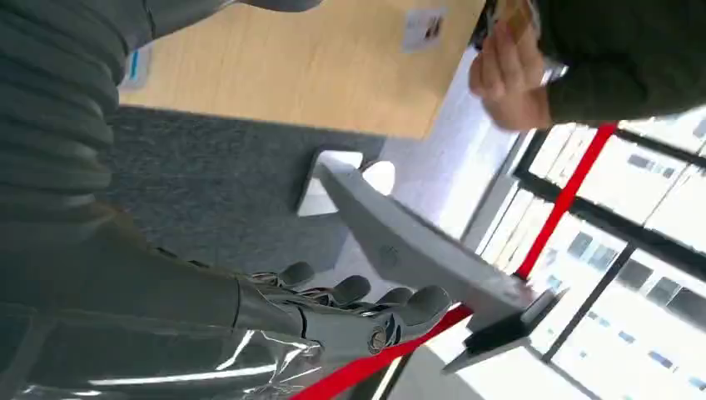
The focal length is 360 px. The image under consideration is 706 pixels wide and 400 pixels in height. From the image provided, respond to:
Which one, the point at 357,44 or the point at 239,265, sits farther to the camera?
the point at 239,265

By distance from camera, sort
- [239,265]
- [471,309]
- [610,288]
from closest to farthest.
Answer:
[471,309]
[239,265]
[610,288]

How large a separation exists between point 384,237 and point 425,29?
2.715ft

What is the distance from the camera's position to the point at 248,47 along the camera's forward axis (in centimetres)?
33.4

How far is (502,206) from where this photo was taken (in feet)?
9.683

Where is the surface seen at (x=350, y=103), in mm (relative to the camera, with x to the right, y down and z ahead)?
(-4, -126, 461)

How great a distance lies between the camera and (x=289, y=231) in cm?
159.0

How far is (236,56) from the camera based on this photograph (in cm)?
33.0

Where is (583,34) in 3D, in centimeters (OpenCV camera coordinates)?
(39.6, -29.0, 61.5)

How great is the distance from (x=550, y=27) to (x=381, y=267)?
84.7 cm

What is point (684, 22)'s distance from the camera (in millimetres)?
517

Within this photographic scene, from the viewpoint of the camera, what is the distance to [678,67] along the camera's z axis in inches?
21.06

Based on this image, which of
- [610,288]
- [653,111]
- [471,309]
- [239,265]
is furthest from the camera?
[610,288]

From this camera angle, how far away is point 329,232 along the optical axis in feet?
5.866

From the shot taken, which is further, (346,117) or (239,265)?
(239,265)

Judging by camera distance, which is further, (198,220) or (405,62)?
(198,220)

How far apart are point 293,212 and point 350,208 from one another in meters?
0.319

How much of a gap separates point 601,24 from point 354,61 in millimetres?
452

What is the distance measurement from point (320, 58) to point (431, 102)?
9.77 inches

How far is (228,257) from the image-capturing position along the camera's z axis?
1.428 metres

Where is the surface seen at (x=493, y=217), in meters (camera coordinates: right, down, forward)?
(1.167, 0.128, 3.003)

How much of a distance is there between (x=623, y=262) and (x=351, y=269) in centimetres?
188.3

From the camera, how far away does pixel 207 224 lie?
4.201ft
